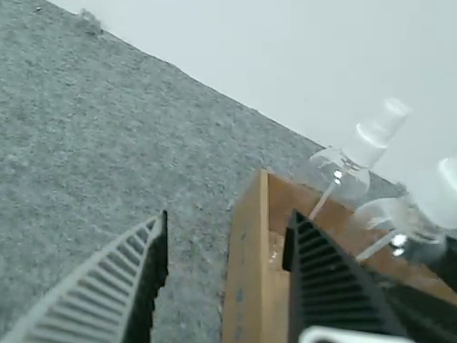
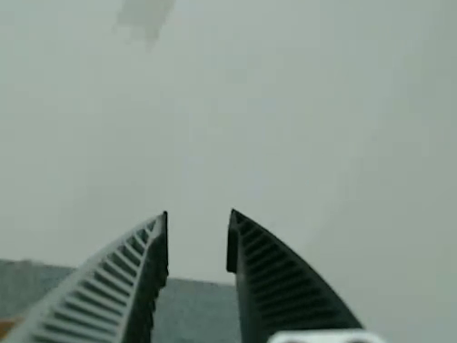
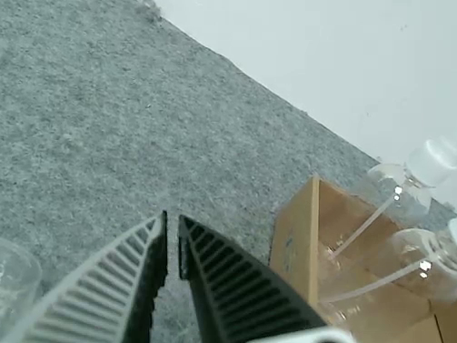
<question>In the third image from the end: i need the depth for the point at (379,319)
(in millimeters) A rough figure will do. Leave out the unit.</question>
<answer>89</answer>
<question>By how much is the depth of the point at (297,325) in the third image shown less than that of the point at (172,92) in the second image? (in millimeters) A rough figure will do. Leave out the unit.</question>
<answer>416</answer>
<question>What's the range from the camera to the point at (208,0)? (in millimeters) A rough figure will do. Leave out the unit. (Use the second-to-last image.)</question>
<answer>463</answer>
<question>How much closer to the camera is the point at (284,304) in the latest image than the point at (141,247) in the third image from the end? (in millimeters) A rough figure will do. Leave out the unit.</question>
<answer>31</answer>
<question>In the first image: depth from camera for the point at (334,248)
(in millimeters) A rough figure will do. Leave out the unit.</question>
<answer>118</answer>
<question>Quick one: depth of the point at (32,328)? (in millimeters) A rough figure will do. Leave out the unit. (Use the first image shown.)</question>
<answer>85</answer>
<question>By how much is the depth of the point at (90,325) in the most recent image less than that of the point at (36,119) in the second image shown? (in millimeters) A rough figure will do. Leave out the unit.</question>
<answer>379</answer>
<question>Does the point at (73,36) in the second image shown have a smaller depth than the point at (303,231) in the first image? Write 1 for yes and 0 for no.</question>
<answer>0</answer>
